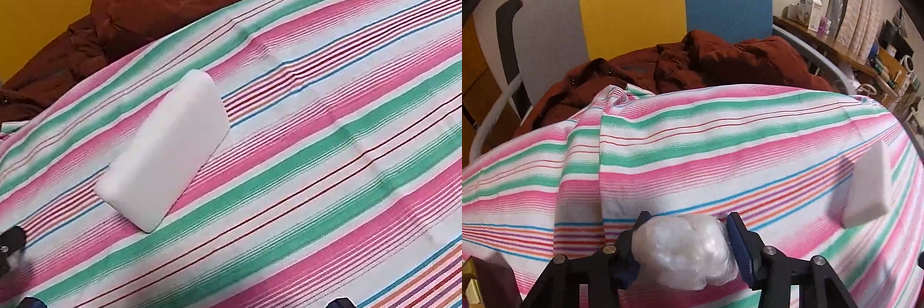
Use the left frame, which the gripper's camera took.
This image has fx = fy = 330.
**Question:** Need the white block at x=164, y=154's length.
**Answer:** Approx. 9.8 centimeters

